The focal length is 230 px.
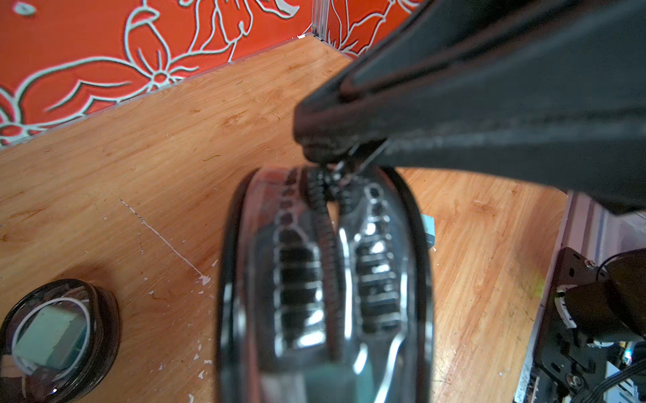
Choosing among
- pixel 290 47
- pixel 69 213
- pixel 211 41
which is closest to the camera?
pixel 69 213

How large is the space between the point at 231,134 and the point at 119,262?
23.8 cm

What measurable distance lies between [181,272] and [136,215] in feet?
0.359

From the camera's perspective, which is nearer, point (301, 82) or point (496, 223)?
point (496, 223)

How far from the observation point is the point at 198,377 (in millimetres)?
230

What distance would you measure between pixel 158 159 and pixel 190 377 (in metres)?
0.296

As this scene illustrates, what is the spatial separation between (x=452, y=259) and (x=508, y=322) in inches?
3.70

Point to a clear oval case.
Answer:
(237, 278)

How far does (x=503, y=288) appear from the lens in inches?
12.60

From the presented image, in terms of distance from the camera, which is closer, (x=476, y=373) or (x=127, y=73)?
(x=476, y=373)

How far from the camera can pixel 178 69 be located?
0.482 metres

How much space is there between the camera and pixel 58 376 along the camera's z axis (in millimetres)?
201

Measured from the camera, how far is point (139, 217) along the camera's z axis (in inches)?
12.19

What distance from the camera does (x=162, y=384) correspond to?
0.737ft

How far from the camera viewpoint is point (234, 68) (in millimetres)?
518

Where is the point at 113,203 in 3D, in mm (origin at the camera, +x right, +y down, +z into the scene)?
(-298, 11, 315)

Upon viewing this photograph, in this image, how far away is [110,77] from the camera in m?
0.407

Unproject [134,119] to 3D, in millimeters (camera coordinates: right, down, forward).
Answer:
(-341, -125, 399)
